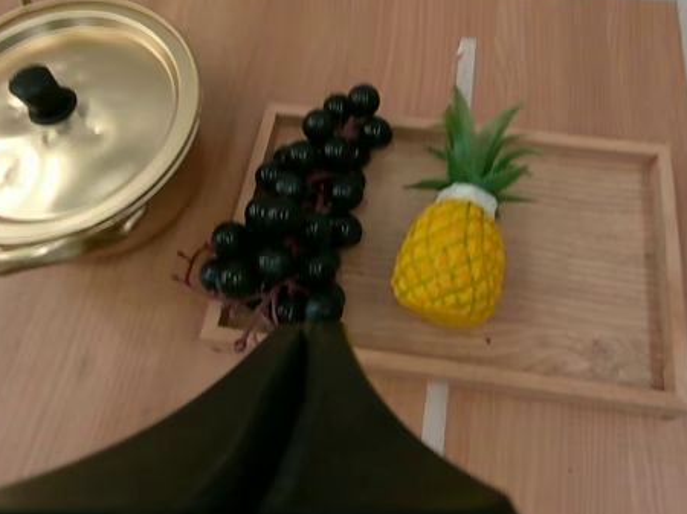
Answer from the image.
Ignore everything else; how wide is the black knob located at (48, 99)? 2.2 cm
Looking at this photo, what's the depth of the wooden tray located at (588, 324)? 33.5 cm
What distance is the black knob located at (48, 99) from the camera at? 32.0 cm
